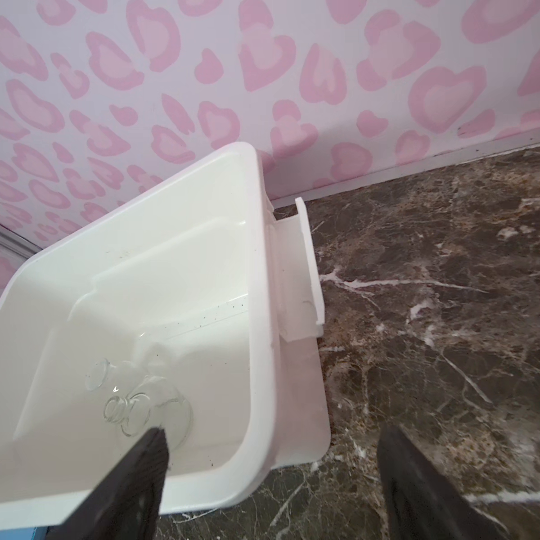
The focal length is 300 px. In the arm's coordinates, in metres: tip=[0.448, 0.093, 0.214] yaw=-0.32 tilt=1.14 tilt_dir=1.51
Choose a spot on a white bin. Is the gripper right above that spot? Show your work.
White bin: at (183, 287)
Where the gripper would land: (387, 474)
Offset right in the picture ≈ -0.200 m
Offset up in the picture ≈ 0.192 m
Picture right, in the arm's axes = (cos(yaw), sin(yaw)) = (cos(-0.32), sin(-0.32)) = (0.949, -0.315)
Picture up, in the arm's axes = (-sin(yaw), cos(yaw)) = (0.315, 0.949)
Move = offset right × picture right + offset up × picture up = -0.200 × (0.949, -0.315) + 0.192 × (0.315, 0.949) = (-0.129, 0.245) m
Goal = tip + move = (0.448, 0.093) + (-0.129, 0.245) = (0.319, 0.338) m
Distance to move = √((-0.129)² + 0.245²) = 0.277 m
Lined up (within 0.02 m)? 0.277 ≥ 0.02, so no
